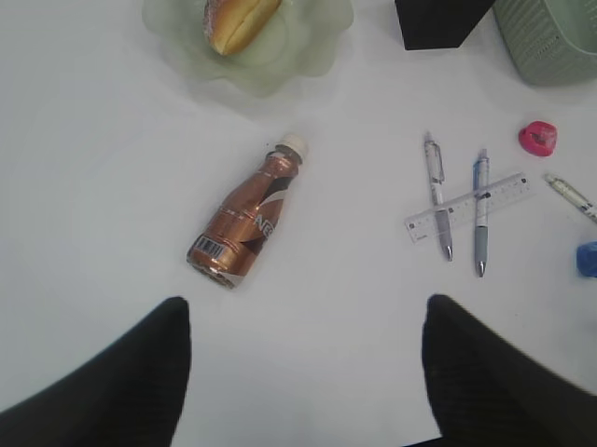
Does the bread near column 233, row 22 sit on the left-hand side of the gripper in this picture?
Yes.
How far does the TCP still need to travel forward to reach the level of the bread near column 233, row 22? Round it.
Approximately 41 centimeters.
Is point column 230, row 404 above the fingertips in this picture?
No.
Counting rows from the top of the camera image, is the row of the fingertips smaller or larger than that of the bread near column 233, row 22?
Larger.
